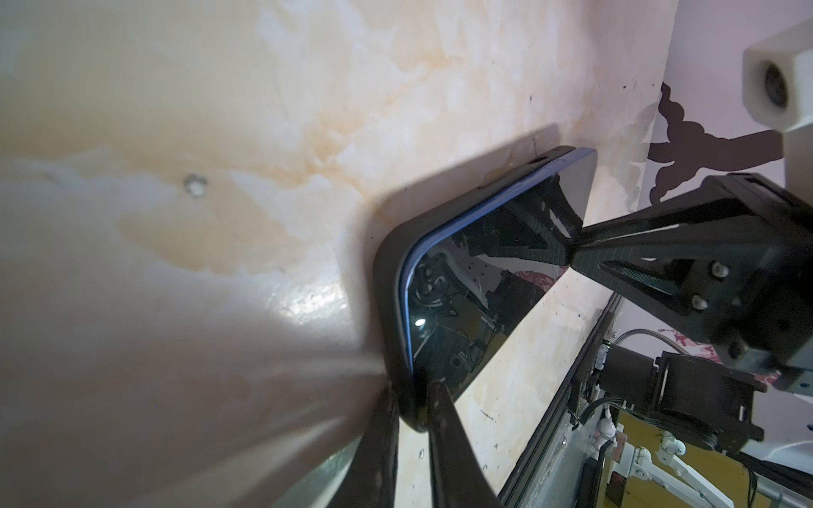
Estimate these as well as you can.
Depth reading at the dark phone case @ (386, 286) in inches? No need to be exact.

3 in

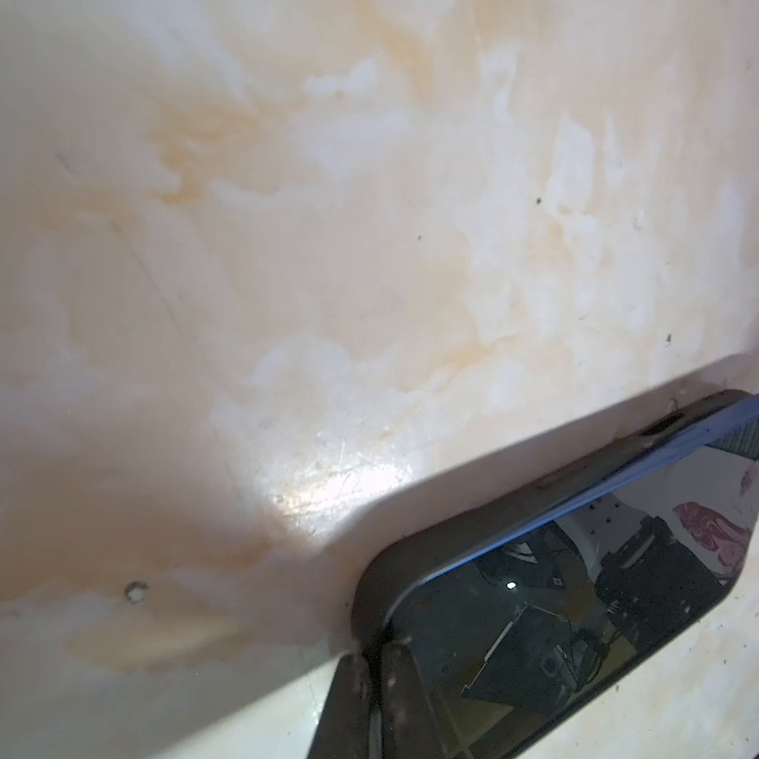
Depth reading at the black phone case @ (535, 505)?
[A] 4 in
[B] 3 in

[A] 4 in

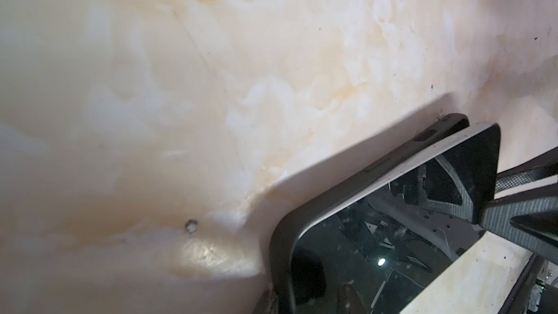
Depth reading at the black phone case @ (282, 239) in inches? No need to be exact.

4 in

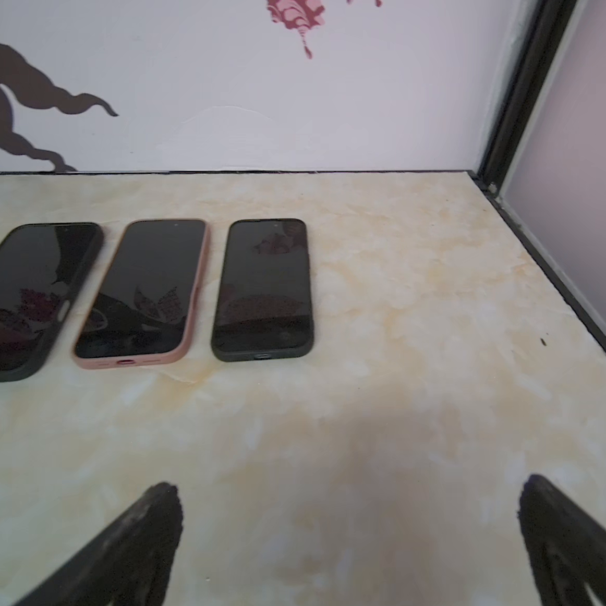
Depth reading at the outer phones @ (9, 303)?
[A] 4 in
[B] 7 in
[C] 3 in
[D] 10 in

[D] 10 in

